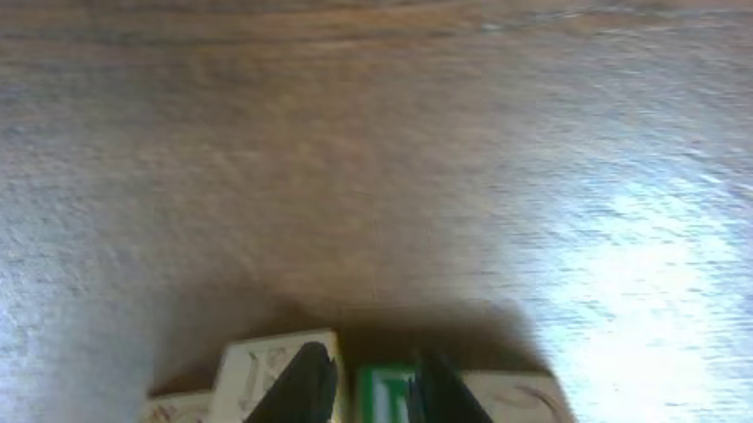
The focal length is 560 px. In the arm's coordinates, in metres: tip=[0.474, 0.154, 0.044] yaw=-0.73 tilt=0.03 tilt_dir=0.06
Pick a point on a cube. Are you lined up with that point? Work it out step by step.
Cube: pixel (256, 359)
Spot straight below the gripper: (363, 227)
Error right in the picture ≈ -0.029 m
Error up in the picture ≈ -0.038 m
Picture right, in the arm's axes = (cos(yaw), sin(yaw)) = (cos(-0.73), sin(-0.73)) = (0.745, -0.667)
Picture up, in the arm's axes = (-sin(yaw), cos(yaw)) = (0.667, 0.745)
Move = error right × picture right + error up × picture up = -0.029 × (0.745, -0.667) + (-0.038) × (0.667, 0.745) = (-0.047, -0.009) m
Target = tip + move = (0.474, 0.154) + (-0.047, -0.009) = (0.427, 0.145) m
Length of the move = √((-0.047)² + (-0.009)²) = 0.048 m
Lined up (within 0.02 m)? 0.048 ≥ 0.02, so no
